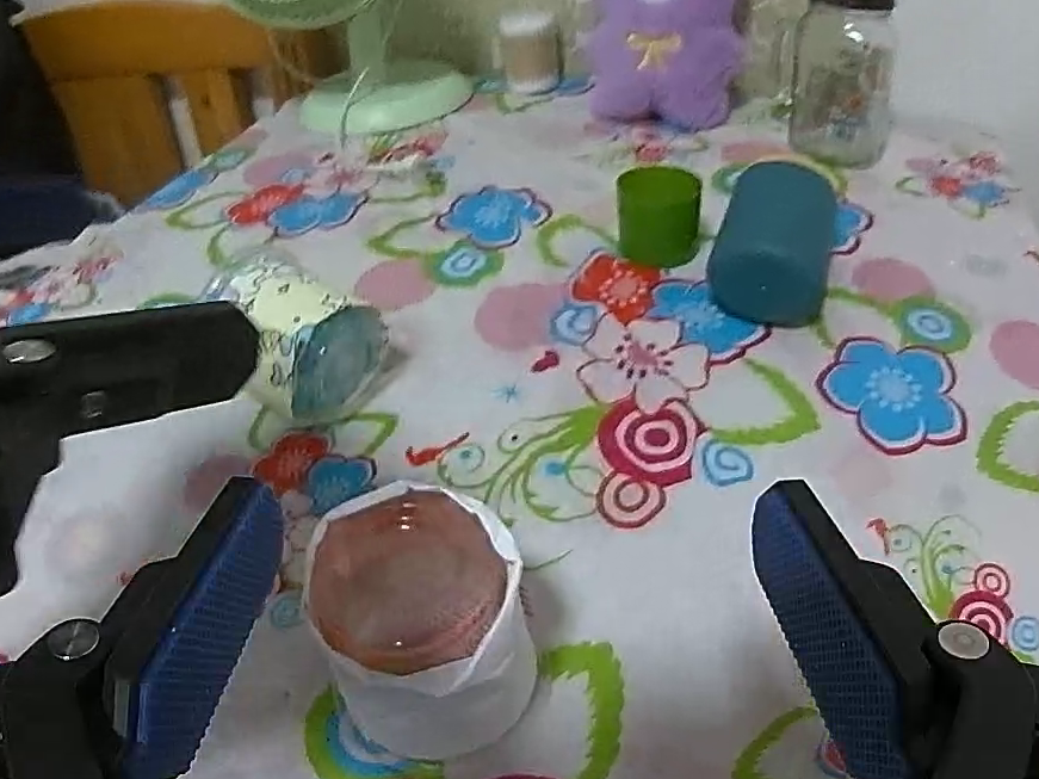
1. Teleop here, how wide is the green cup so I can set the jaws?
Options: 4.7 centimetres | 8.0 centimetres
4.7 centimetres
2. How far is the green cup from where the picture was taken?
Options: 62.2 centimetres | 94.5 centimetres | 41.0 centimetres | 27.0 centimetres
41.0 centimetres
